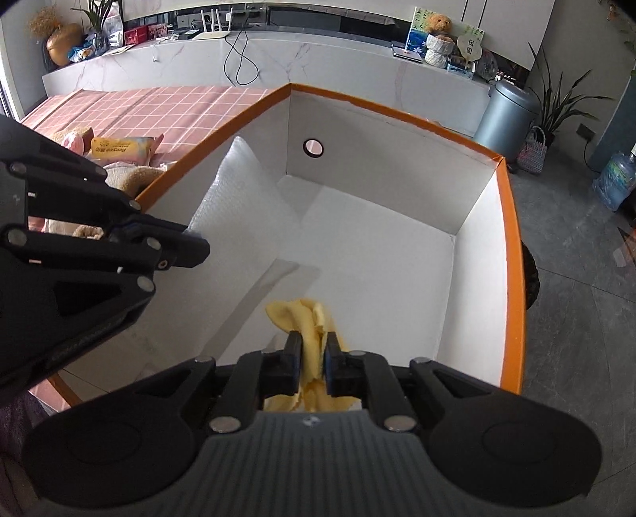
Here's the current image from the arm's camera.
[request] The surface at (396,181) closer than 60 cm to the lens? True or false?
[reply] true
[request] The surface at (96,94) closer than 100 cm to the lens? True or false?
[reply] true
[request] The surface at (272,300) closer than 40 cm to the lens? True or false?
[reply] true
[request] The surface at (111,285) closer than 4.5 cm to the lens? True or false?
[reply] false
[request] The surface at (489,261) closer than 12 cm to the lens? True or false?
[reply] false
